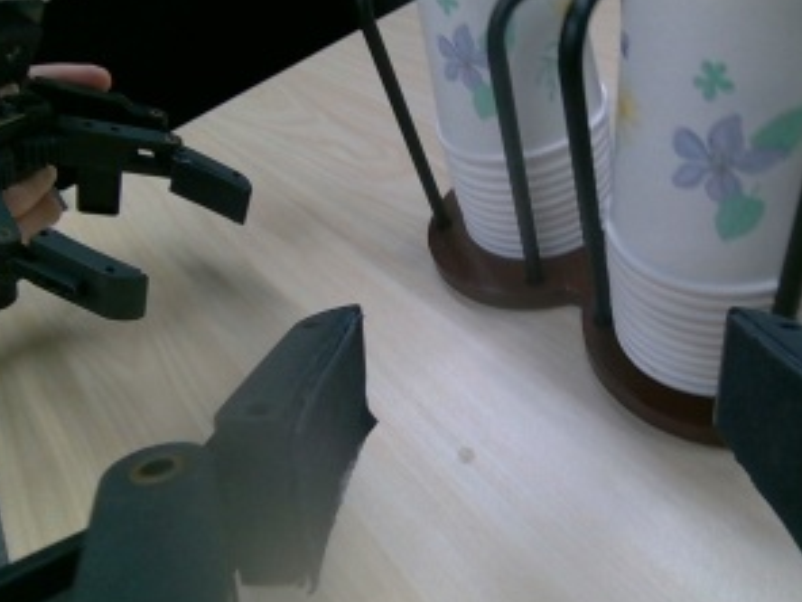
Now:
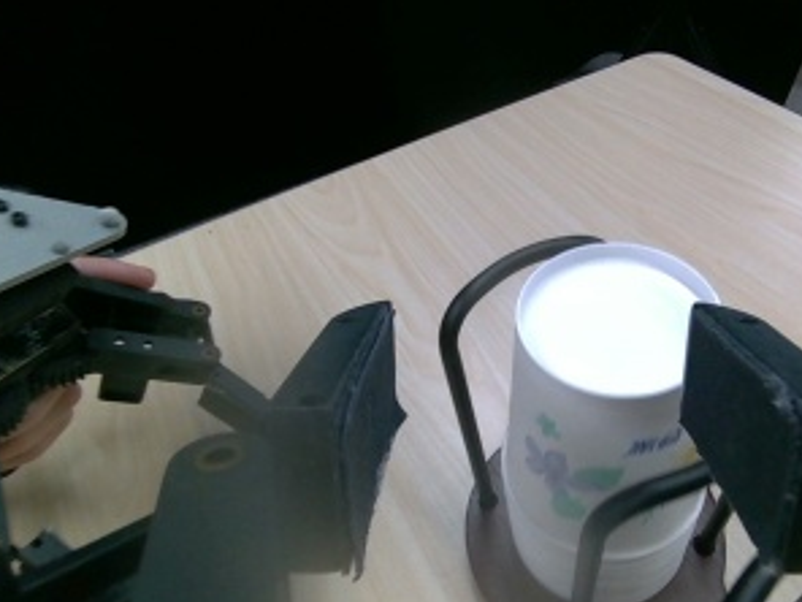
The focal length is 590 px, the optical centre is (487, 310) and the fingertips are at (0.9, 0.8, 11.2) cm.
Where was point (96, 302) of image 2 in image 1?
[59, 95]
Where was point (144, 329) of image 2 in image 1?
[109, 119]
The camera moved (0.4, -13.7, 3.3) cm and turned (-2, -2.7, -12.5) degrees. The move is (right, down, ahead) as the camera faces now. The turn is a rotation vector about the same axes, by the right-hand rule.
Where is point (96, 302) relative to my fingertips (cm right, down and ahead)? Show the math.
Same point in image 1: (59, 95)
Lens distortion: small
Corrected for the turn = (59, 95) rotated by (2, 2.7, 12.5) degrees = (151, -5)
Shift in y = -5 − 302 = -307 px
Pixels from centre = -5 − 310 = -315 px
Depth = (focal length × move down − pixels from centre × move ahead) ÷ shift = (590 × (-13.7) − (-315) × 3.3) ÷ (-307) = (-8083 − (-1039.5)) ÷ (-307) = -7043.5 ÷ (-307) = 22.9 cm
Right of the camera ≈ -15.4 cm
Down from the camera ≈ -0.3 cm
From the fingertips = (right, down, depth) − fingertips = (-15.4, -0.3, 22.9) − (0.9, 0.8, 11.2) = (-16.3, -1.1, 11.7) cm
Between the fingers? no
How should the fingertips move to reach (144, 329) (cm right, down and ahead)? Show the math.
Same point in image 1: (109, 119)
Lens distortion: small
Corrected for the turn = (109, 119) rotated by (2, 2.7, 12.5) degrees = (193, 28)
Shift in y = 28 − 329 = -301 px
Pixels from centre = 28 − 310 = -282 px
Depth = (focal length × move down − pixels from centre × move ahead) ÷ shift = (590 × (-13.7) − (-282) × 3.3) ÷ (-301) = (-8083 − (-930.6)) ÷ (-301) = -7152.4 ÷ (-301) = 23.8 cm
Right of the camera = (x − centre x) × depth ÷ focal length = (144 − 487) × 23.8 ÷ 590 = -13.8 cm
Down from the camera = (y − centre y) × depth ÷ focal length = (329 − 310) × 23.8 ÷ 590 = 0.8 cm
From the fingertips = (right, down, depth) − fingertips = (-13.8, 0.8, 23.8) − (0.9, 0.8, 11.2) = (-14.7, 0.0, 12.6) cm
Between the fingers? no
